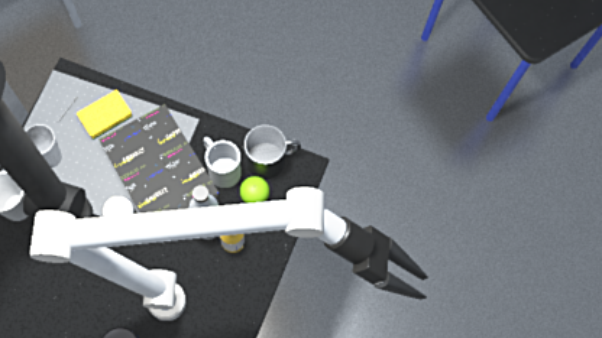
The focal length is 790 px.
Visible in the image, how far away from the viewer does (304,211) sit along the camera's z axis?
1254mm

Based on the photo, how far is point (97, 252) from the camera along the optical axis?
127.7 centimetres

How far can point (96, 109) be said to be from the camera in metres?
1.786

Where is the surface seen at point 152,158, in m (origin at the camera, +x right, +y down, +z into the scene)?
(-0.331, -0.024, 1.749)

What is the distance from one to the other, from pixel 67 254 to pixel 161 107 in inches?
26.59

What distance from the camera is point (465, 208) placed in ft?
8.856

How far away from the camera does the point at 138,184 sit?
1726 millimetres

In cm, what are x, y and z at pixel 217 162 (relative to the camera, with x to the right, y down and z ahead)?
(-18.8, -1.5, 178.0)

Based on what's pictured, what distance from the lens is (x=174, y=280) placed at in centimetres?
154.4

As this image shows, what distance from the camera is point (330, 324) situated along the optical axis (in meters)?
2.542

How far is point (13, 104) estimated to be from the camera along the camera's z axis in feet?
7.592

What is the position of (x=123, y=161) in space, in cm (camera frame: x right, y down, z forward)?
(-39.5, -1.8, 174.3)

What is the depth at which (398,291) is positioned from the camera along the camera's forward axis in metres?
1.377

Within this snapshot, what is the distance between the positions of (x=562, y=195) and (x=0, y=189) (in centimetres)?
185.8
